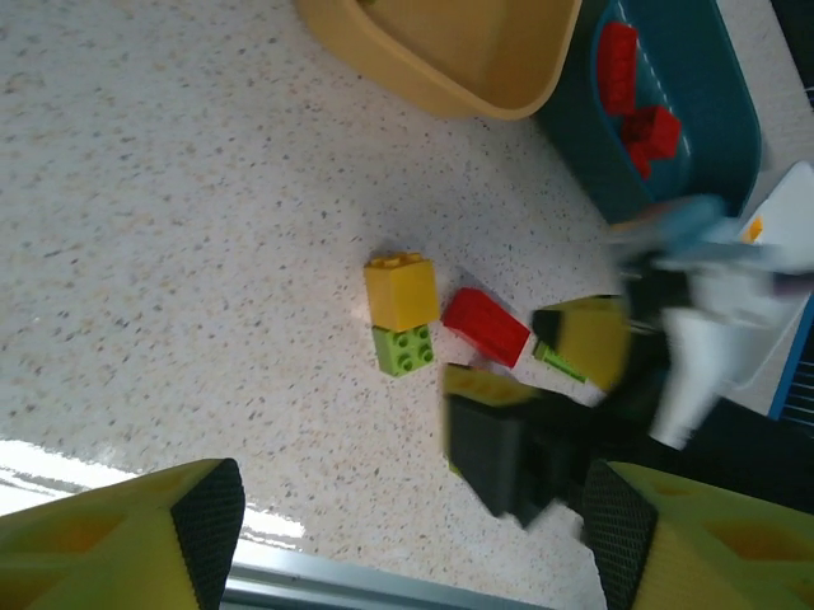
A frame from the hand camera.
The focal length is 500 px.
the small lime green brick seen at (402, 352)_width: 35 mm
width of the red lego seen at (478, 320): 34 mm
